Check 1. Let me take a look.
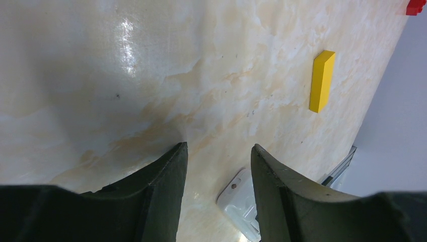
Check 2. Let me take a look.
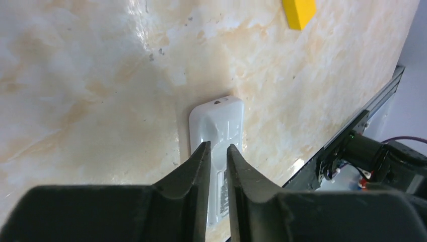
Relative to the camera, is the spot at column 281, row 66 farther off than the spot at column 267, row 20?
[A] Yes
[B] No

A

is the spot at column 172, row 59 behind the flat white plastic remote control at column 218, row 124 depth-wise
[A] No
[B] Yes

A

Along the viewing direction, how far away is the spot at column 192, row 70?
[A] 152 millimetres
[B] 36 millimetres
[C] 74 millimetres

A

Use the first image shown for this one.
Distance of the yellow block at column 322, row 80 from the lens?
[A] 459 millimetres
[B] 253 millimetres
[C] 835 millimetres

B

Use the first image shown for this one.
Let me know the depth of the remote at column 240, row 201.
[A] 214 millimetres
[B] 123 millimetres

A

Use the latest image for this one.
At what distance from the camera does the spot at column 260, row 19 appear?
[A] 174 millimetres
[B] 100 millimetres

A

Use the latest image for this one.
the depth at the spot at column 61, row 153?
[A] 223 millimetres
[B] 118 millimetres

B

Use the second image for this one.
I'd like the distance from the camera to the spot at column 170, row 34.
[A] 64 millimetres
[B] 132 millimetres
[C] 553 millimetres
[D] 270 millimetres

B

